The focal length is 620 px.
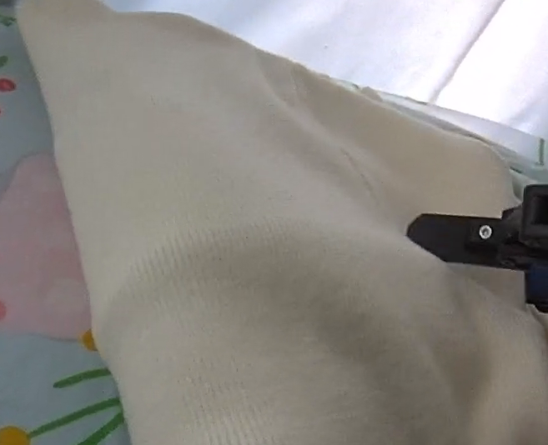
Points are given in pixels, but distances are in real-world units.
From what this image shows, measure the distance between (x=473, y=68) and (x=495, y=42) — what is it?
0.112 ft

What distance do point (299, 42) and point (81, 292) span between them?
34.7cm

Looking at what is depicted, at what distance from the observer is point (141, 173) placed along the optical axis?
0.20 meters

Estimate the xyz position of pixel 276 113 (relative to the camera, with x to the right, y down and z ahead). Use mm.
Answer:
(2, -47, 267)

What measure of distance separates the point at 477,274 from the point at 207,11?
305mm

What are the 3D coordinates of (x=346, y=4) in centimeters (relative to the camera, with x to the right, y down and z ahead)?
(6.4, -17.7, 48.5)

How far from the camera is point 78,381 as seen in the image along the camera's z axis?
0.629 feet

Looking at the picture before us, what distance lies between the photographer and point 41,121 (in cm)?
28.0

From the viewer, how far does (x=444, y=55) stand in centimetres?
54.1

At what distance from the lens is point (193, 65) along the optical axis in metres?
0.28

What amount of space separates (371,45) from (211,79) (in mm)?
287

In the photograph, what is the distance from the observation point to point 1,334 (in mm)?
191

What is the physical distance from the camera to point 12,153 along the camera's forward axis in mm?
256

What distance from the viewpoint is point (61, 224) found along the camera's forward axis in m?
0.24

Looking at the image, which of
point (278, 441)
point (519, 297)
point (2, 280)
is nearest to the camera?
point (278, 441)

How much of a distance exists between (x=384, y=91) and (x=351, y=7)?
9.7 centimetres

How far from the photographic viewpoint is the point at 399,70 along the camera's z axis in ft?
1.79

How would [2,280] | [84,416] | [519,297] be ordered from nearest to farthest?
[84,416] < [2,280] < [519,297]

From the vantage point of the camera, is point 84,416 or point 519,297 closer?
point 84,416

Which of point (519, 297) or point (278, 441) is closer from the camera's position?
point (278, 441)

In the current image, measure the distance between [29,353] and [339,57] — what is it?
0.40 m

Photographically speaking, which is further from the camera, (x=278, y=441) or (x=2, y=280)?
(x=2, y=280)

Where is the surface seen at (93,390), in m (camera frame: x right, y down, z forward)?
(-0.058, 0.054, 0.192)
